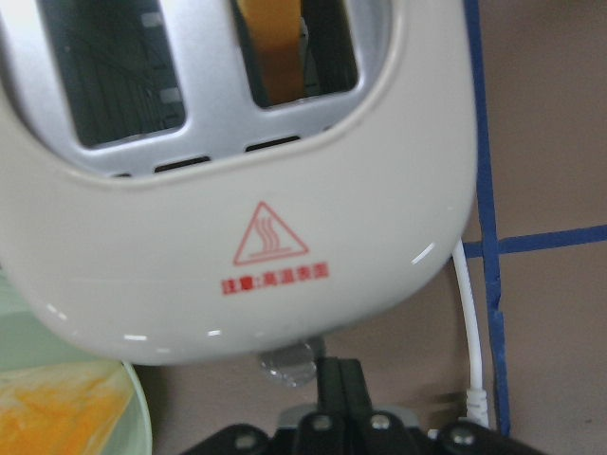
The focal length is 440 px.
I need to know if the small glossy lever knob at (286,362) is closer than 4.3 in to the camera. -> No.
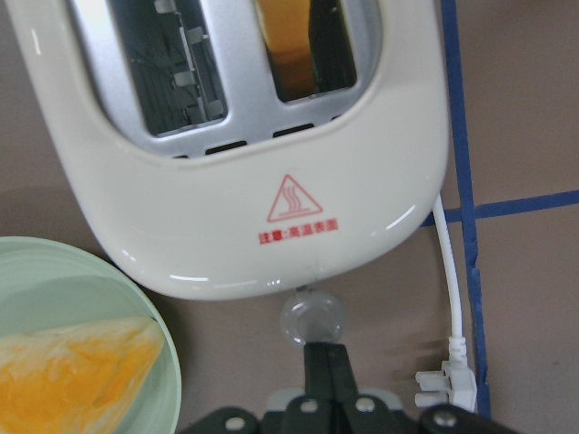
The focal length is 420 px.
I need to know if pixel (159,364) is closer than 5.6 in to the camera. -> No.
